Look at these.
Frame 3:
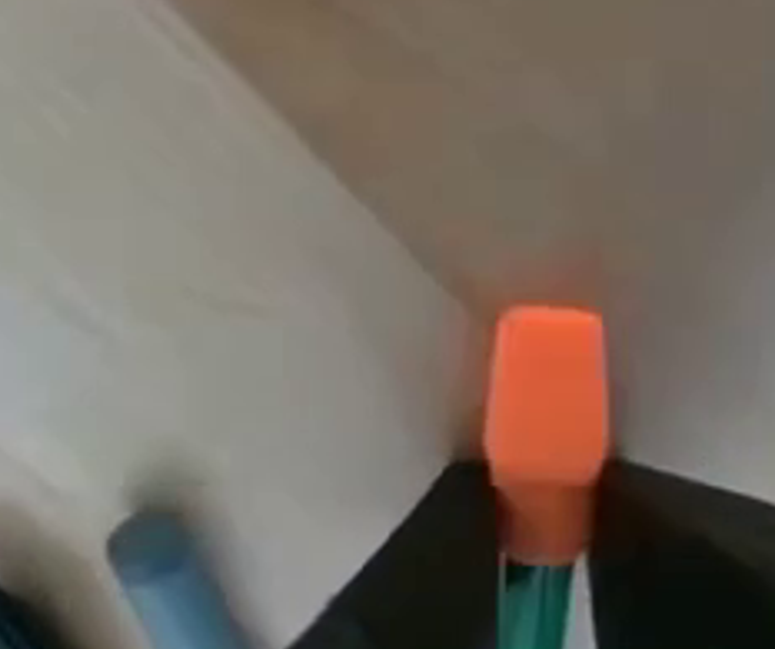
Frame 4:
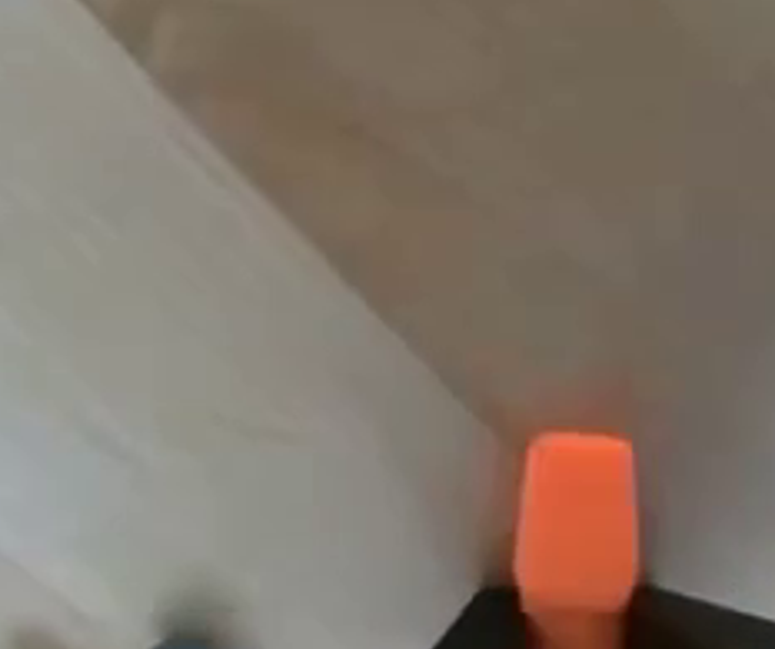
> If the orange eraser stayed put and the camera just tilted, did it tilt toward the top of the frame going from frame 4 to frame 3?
no
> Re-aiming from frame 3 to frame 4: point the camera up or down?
up
